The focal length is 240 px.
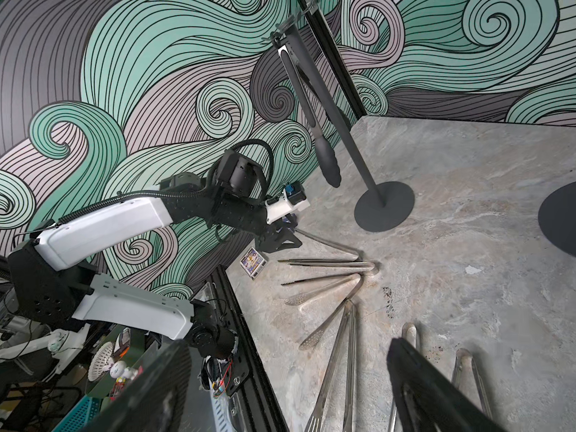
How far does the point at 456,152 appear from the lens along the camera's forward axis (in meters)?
0.559

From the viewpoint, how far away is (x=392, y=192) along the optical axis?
23.47 inches

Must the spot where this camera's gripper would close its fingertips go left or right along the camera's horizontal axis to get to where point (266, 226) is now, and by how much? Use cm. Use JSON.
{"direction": "left", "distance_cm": 4.1}

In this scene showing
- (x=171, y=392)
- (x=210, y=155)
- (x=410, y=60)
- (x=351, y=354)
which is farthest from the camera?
(x=210, y=155)

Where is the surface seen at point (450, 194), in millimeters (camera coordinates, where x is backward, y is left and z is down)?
(-507, -335, -41)

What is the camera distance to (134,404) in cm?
6.6

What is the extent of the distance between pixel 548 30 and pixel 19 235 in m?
1.151

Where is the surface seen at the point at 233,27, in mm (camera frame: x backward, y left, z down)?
(-664, 151, -488)

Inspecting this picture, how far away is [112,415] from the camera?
0.201 ft

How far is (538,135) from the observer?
47.1cm

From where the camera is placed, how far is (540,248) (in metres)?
0.372

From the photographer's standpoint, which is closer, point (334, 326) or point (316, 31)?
point (334, 326)

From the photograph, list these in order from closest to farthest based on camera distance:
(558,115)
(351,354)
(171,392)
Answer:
(171,392) < (351,354) < (558,115)

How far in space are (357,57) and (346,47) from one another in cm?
4.6

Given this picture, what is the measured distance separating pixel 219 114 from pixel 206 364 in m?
0.628

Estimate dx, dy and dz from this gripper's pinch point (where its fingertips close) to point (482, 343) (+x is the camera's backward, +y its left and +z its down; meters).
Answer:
(-0.251, -0.273, 0.118)

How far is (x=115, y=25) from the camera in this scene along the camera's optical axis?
550 mm

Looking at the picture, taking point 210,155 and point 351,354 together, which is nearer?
point 351,354

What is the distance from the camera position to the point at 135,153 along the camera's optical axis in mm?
647

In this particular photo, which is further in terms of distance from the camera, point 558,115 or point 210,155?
point 210,155

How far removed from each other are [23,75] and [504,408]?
992 mm

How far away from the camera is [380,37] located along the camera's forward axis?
2.074 feet

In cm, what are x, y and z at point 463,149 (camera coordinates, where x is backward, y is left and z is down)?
(-55.2, -39.3, -13.9)

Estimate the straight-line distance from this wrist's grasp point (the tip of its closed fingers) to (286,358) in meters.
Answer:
0.459

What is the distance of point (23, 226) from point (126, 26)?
51.9 cm

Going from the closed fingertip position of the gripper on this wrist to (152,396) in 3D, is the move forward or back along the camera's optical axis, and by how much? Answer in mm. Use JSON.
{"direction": "back", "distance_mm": 22}

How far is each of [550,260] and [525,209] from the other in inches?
3.62
